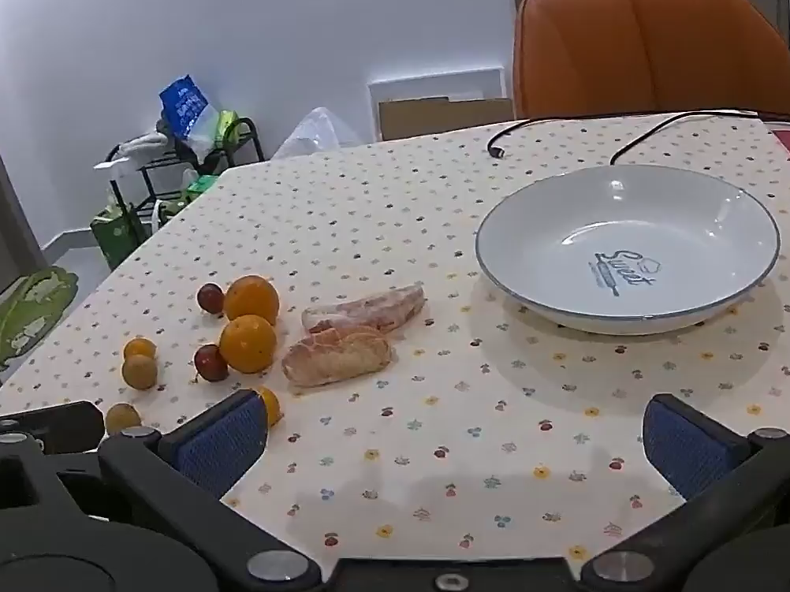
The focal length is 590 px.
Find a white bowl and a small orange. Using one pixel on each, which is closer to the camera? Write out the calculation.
White bowl: at (608, 249), depth ≈ 42.6 cm
Small orange: at (248, 341), depth ≈ 36.4 cm
Depths: 36.4 < 42.6
Closer: small orange
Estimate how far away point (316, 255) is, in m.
0.507
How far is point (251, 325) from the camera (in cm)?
37.0
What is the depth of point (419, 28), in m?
1.793
